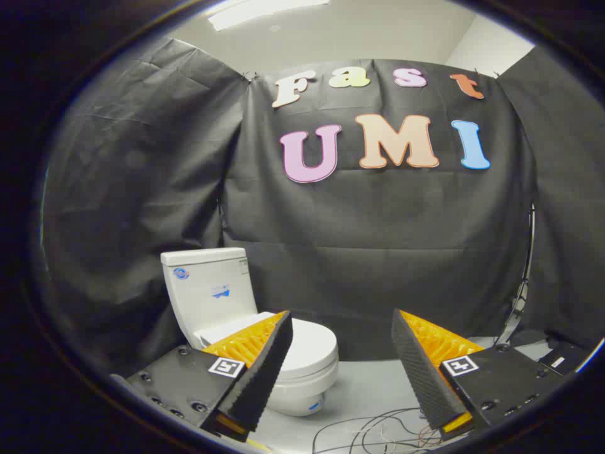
Of pixel x=210, y=297 and the black cloth wall seen at x=380, y=252, the shallower in depth is pixel x=210, y=297.
From where the picture was taken, the small white toilet seen at x=241, y=316 is about 71.1 centimetres away.
Relative to the camera, pixel x=304, y=94 is deeper than pixel x=319, y=345 by 41.9 centimetres.
The depth of pixel x=349, y=257 is 81.7 centimetres.
Comparing pixel x=224, y=219 with pixel x=421, y=258, the object at greater depth is pixel x=224, y=219.
The depth of pixel x=257, y=181 is 99.9 centimetres.
The distance of the black cloth wall seen at x=380, y=252 from pixel x=421, y=258 is about 17.4 centimetres.
From the small white toilet seen at x=241, y=316 to pixel x=319, y=345 it is 35.9 centimetres.
